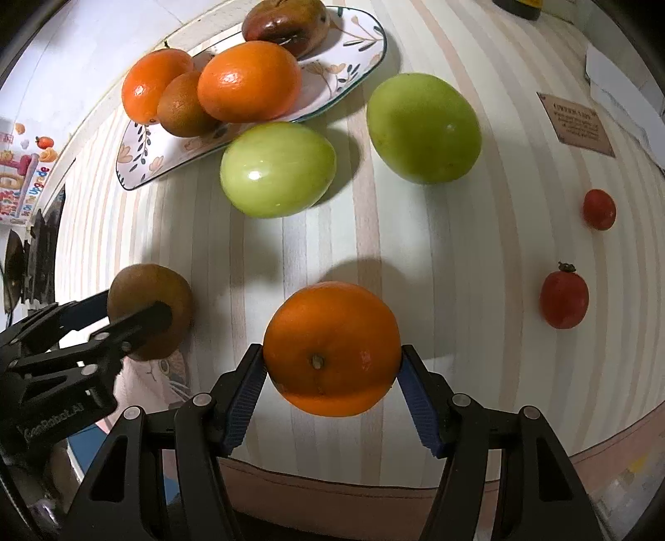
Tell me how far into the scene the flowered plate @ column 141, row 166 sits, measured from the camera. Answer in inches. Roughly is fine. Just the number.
7

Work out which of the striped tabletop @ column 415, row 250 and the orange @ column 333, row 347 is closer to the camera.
orange

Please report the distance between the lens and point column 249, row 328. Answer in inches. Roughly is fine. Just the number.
6

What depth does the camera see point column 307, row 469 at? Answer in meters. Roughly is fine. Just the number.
0.14

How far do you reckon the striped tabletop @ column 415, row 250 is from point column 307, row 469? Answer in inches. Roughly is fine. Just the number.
6

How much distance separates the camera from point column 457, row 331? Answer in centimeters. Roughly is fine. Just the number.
12

